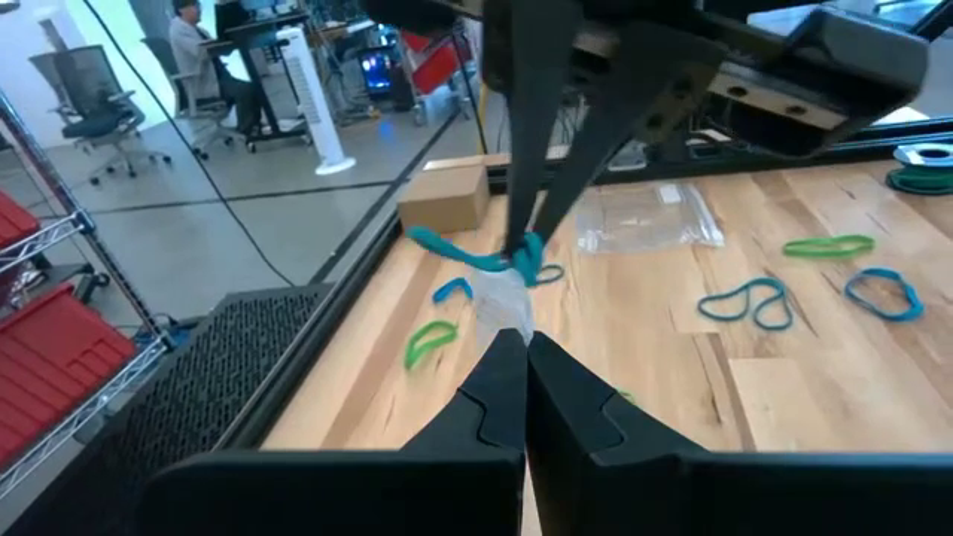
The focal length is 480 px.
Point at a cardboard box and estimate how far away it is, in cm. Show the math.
Location: (444, 200)
Opposite edges: (397, 205), (489, 196)
Span in the image = sqrt((489 - 397)^2 + (205 - 196)^2) = 92 px
Actual span ≈ 12.5 cm
Distance = focal length * actual span / span in the image = 480 * 12.5 / 92 = 65.2 cm
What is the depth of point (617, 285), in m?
0.476
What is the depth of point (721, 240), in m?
0.508
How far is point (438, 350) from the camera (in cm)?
44.4
